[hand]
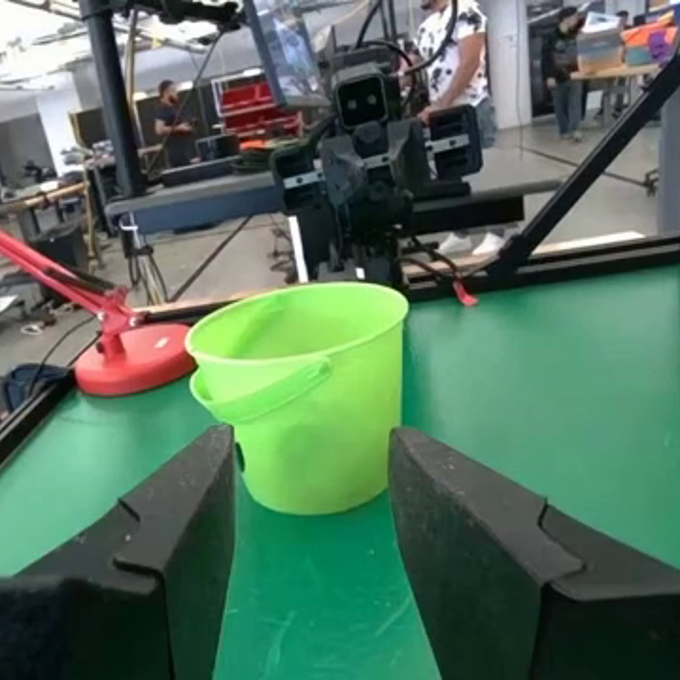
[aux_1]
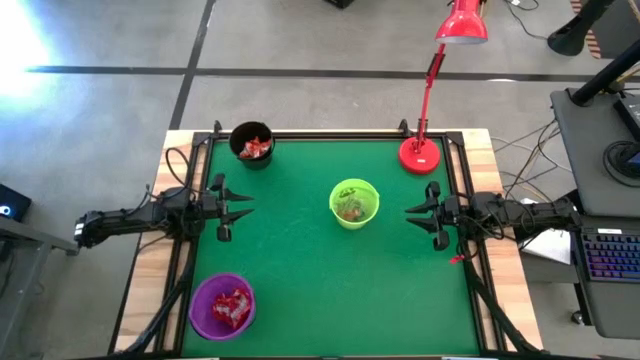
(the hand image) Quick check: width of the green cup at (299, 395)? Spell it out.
Thirteen centimetres
